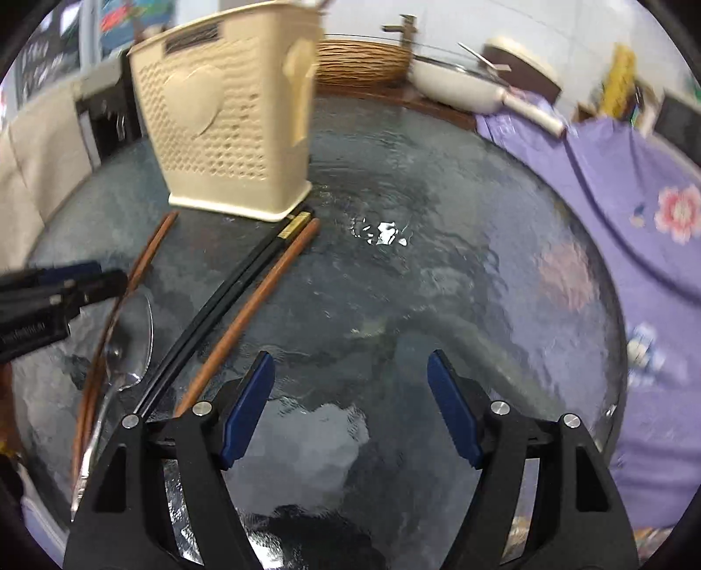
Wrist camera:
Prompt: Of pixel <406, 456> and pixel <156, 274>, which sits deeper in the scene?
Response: Pixel <156, 274>.

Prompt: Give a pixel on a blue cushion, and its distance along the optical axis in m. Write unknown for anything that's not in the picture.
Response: unknown

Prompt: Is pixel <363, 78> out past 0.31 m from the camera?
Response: Yes.

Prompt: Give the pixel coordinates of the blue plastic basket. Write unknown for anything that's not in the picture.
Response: unknown

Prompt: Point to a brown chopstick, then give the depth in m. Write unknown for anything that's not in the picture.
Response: <254, 307>, 0.15 m

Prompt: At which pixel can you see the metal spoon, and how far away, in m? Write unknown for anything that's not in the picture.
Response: <127, 347>, 0.11 m

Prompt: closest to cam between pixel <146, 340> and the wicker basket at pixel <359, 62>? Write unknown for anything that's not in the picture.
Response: Pixel <146, 340>.

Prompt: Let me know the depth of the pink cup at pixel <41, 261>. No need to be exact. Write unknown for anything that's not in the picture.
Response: unknown

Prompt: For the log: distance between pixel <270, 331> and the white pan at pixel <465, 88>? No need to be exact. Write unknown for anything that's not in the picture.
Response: About 0.69 m.

